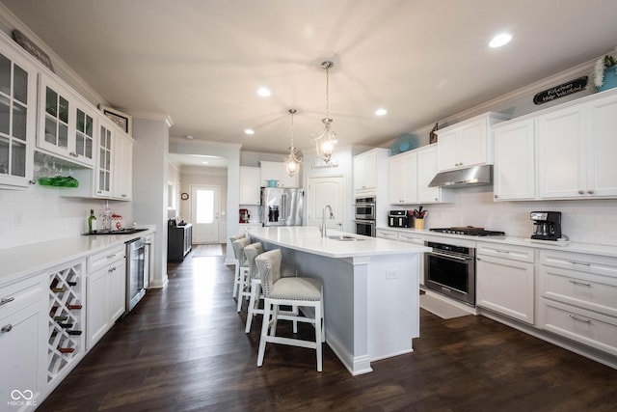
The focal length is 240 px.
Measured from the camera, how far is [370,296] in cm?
188

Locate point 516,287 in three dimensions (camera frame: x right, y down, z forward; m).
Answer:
(2.09, 0.82, 2.41)

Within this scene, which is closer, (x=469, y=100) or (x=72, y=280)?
(x=72, y=280)

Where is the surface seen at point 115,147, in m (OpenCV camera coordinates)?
(-2.42, -0.74, 2.99)

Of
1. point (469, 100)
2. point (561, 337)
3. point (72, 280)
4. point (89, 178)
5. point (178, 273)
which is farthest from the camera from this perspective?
point (178, 273)

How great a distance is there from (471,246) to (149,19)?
379 centimetres

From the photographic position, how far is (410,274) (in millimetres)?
2004

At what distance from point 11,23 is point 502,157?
15.4ft

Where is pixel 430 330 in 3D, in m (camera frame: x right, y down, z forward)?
(1.23, 1.25, 2.40)

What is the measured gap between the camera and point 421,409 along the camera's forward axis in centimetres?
145

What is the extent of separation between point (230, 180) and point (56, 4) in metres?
3.63

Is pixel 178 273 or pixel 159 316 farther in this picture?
pixel 178 273

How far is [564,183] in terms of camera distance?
7.53 feet

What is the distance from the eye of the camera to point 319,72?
8.21 feet

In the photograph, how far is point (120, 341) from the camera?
7.07ft

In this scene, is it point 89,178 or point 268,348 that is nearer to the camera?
point 268,348

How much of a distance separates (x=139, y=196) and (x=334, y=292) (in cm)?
331

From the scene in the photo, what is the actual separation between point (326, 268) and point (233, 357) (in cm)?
105

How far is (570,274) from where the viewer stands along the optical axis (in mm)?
2047

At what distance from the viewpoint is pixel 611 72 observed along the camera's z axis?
2.09 m

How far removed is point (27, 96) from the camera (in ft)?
5.47

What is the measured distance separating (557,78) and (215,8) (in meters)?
3.41

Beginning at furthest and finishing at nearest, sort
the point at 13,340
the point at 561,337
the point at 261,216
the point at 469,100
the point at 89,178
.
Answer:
the point at 261,216, the point at 469,100, the point at 89,178, the point at 561,337, the point at 13,340
